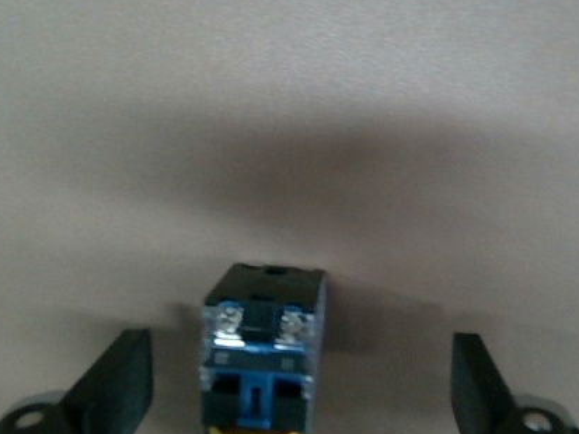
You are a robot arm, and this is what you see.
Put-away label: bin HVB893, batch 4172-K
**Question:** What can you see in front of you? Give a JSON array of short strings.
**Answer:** ["small black and blue component with clear sides and metal screws", "two black gripper fingers", "plain pale surface"]

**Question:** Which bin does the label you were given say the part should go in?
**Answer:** Bin HVB893

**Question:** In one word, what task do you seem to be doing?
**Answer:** Grasping

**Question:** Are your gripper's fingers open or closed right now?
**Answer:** Open, spread apart

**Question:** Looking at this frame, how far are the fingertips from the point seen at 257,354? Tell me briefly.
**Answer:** I'd put it at 2.6 centimeters.

